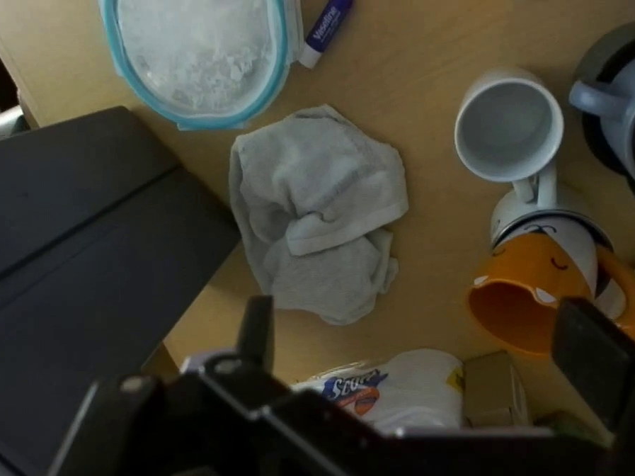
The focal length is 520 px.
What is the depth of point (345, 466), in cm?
7.9
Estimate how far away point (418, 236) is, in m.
0.53
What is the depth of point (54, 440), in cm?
30.6
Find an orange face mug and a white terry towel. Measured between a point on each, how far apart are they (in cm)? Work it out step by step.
Orange face mug: at (539, 271), depth ~ 36.4 cm
White terry towel: at (318, 193), depth ~ 48.3 cm
Offset in the image plane ~ 16.8 cm
Depth offset = 48.3 - 36.4 = 11.9 cm
Total distance = sqrt(offset in the image plane**2 + depth offset**2) = sqrt(16.8**2 + 11.9**2) = 20.6 cm
